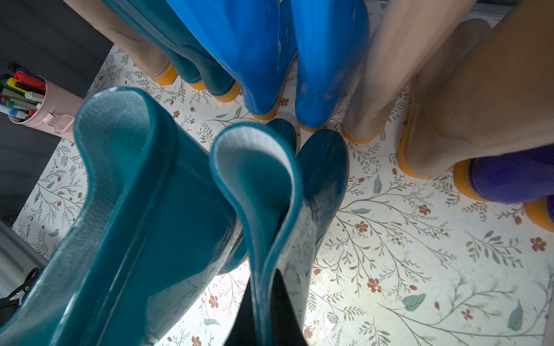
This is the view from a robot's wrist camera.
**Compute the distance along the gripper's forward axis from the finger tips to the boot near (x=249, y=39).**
about 162 mm

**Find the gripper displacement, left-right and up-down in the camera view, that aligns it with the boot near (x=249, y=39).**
left 21 mm; up 110 mm

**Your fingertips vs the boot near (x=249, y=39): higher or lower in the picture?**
lower

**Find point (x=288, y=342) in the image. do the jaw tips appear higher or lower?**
higher

